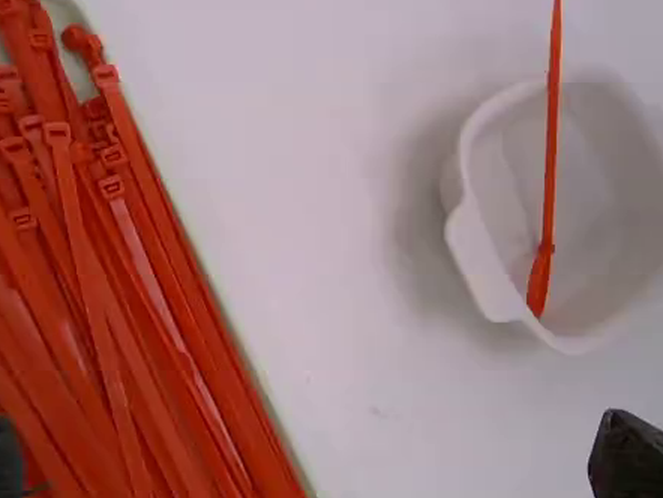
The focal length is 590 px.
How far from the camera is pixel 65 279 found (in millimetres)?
210

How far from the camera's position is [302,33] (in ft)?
1.014

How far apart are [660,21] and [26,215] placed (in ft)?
1.813

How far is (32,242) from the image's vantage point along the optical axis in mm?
206

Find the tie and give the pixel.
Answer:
(548, 168)

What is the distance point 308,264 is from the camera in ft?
0.918

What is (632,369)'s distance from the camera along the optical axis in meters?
0.393

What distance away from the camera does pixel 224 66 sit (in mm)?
279

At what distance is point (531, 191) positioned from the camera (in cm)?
37.7

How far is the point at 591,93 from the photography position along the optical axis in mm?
390

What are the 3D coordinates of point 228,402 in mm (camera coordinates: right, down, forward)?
(-41, 61, 234)

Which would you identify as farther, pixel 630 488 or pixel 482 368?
pixel 482 368

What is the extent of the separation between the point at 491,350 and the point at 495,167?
112 mm

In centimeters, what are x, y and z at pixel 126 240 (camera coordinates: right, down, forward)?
(-8.0, -0.3, 22.4)

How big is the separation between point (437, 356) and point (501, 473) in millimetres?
72

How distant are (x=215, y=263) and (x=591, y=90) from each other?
0.281 metres

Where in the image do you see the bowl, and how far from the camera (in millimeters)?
[467, 189], 288 millimeters

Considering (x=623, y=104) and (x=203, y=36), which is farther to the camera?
(x=623, y=104)

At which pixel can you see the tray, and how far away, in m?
[72,9], 0.234 m
